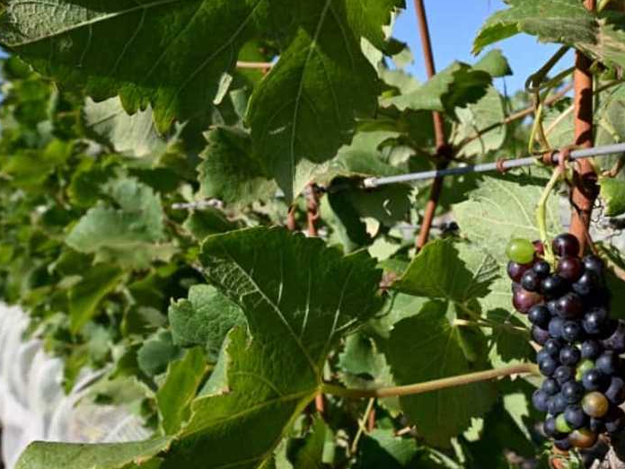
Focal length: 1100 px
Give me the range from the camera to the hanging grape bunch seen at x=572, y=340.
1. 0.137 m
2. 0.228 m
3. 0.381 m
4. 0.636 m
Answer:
4. 0.636 m
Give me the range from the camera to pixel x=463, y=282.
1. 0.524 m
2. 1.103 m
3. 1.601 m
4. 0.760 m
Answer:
4. 0.760 m
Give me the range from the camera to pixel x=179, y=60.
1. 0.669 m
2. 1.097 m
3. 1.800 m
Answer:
1. 0.669 m
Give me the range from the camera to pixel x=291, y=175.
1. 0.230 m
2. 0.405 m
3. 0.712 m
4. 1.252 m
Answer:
3. 0.712 m
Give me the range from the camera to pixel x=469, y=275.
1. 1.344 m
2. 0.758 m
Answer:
2. 0.758 m
